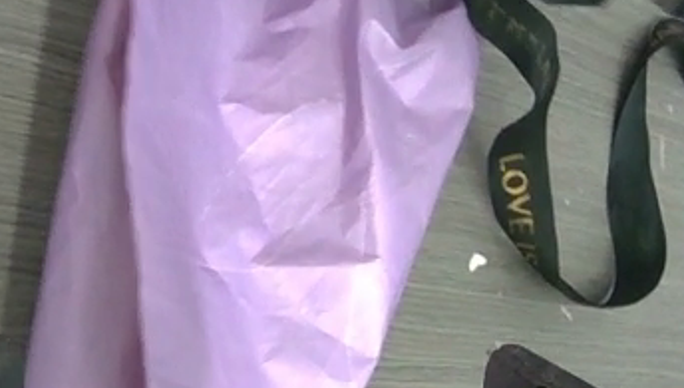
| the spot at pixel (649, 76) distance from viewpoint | 45.3 cm |
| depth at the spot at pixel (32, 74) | 24.3 cm |
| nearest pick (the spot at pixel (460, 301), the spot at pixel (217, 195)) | The spot at pixel (217, 195) |
